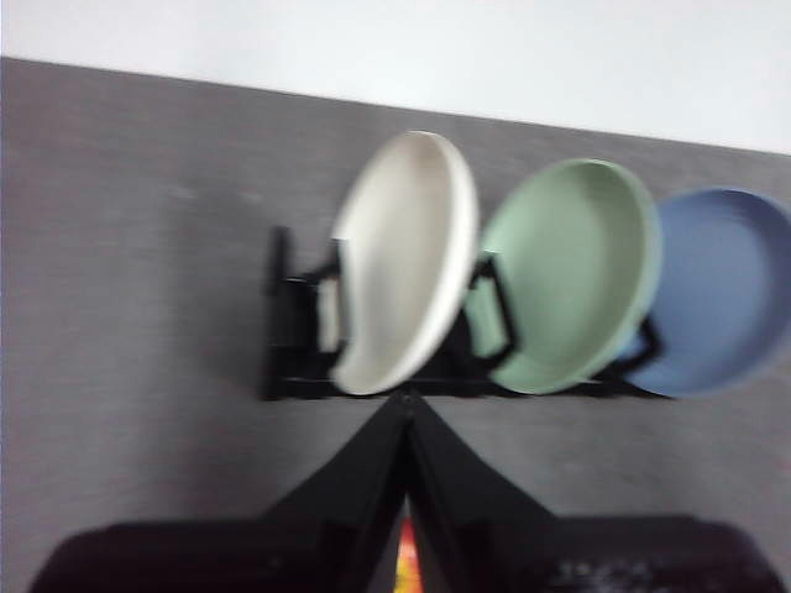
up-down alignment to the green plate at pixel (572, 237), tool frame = down 48 millimeters
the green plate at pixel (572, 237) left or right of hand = right
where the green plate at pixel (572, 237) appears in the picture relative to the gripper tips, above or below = above
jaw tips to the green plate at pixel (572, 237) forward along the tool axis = 359 millimeters
